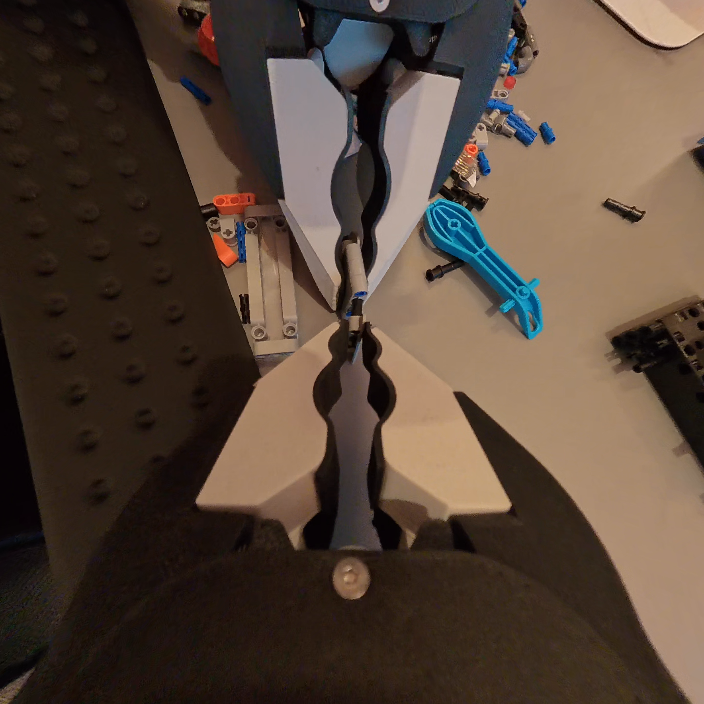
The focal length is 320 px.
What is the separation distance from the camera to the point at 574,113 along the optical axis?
9.15 inches

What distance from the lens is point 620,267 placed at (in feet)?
0.663

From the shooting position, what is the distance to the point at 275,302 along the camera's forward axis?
0.178 m

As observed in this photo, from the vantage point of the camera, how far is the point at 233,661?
1.61 inches

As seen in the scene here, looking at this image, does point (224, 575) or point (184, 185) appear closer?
point (224, 575)

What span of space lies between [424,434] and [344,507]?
0.319ft

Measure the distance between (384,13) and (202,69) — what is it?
18.7 centimetres

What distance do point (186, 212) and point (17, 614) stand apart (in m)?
0.274

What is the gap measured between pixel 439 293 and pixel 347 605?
0.168 m

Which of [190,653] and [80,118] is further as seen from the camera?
[80,118]

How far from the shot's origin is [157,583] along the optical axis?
0.052 metres

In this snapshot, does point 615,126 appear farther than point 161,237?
Yes

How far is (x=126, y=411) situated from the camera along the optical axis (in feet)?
0.462

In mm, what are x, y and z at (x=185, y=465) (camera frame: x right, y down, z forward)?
(-37, 25, 71)

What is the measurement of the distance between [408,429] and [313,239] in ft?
0.307

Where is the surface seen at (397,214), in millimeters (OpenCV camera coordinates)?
(20, -59, 138)

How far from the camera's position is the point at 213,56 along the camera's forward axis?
209mm

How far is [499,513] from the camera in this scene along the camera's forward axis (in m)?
0.062

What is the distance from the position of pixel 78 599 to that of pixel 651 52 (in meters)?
0.443

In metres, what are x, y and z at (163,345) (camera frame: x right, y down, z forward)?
(-0.087, -0.003, 0.150)

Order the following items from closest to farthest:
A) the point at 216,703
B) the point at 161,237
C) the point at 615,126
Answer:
the point at 216,703 < the point at 161,237 < the point at 615,126

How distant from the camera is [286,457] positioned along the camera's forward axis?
7.3 cm

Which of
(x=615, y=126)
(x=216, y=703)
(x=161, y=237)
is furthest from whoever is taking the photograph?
(x=615, y=126)
